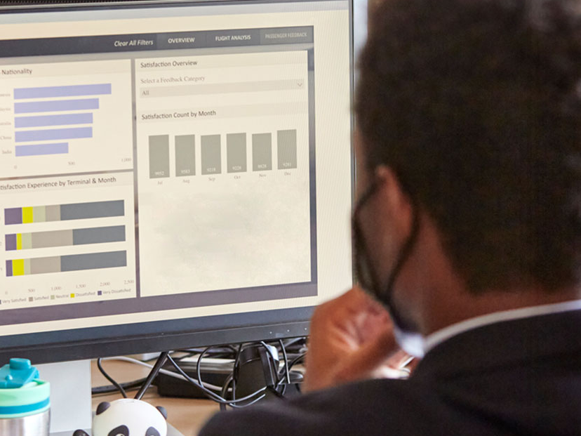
What depth would a depth sensor at the camera report for pixel (49,164)?
[1] 1.6 metres
[2] 3.4 metres
[3] 0.8 metres
[4] 0.4 metres
1
Which is nearer to us in this shot, the monitor stand or the black face mask @ (373,280)?
[1] the monitor stand
[2] the black face mask
2
Please tell me the depth of the second computer monitor @ (67,179) as seen from the camera.
[1] 5.8 metres
[2] 1.6 metres
[3] 3.1 metres
[4] 11.0 metres
2
If I'm looking through this camera, how far away is pixel (295,314)?
[1] 0.4 metres
[2] 3.6 metres
[3] 0.8 metres
[4] 1.7 metres
4
Work out how far pixel (544,273) is from the camera's viewpoint.
[1] 2.3 metres
[2] 1.1 metres
[3] 4.8 metres
2
How far is pixel (34,258) from where the picture was taken?
[1] 3.0 metres
[2] 1.6 metres
2
